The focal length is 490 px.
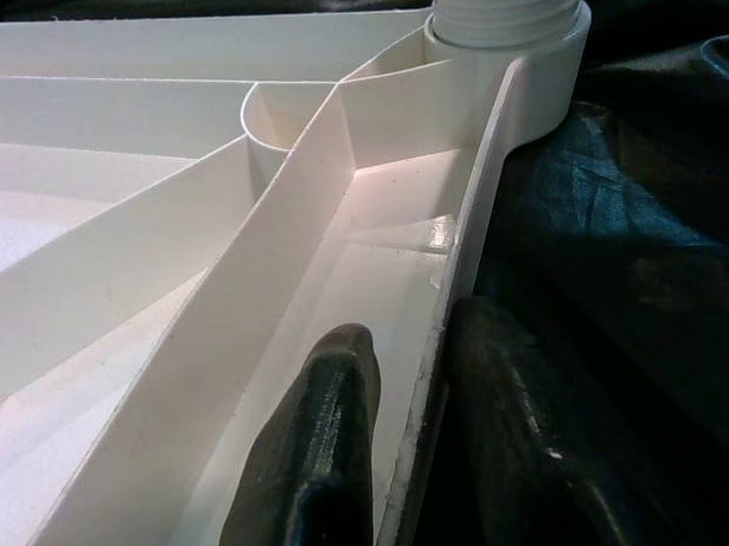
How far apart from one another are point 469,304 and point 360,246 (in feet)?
0.291

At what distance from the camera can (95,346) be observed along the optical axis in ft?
0.541

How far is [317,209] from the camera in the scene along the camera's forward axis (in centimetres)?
17.8

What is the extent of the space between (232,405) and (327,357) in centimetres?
7.1

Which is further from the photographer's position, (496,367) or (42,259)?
(42,259)

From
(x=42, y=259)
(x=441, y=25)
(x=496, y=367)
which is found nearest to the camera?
(x=496, y=367)

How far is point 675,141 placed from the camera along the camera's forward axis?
18.1 centimetres

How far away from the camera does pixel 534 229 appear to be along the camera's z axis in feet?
0.540

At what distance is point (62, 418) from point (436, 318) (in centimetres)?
12.5

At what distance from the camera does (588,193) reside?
0.566ft

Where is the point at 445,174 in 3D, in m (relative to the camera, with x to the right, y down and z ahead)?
(0.032, -0.039, 0.192)

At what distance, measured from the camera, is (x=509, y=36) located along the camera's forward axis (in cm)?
17.0

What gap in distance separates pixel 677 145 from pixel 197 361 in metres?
0.183

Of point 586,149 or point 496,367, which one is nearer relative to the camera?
point 496,367

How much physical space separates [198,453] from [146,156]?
160 mm

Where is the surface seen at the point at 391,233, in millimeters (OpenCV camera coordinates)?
(10, -14, 177)

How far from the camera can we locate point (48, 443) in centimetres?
14.1

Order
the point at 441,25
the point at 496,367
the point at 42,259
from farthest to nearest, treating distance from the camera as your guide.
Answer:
the point at 441,25 > the point at 42,259 > the point at 496,367

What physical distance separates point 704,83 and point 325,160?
0.502 feet

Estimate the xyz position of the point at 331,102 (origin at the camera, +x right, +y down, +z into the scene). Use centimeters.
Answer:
(-1.2, -6.3, 18.0)

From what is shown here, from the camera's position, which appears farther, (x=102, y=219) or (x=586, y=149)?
(x=586, y=149)

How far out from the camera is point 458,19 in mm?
172

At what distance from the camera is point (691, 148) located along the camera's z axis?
17.7 cm
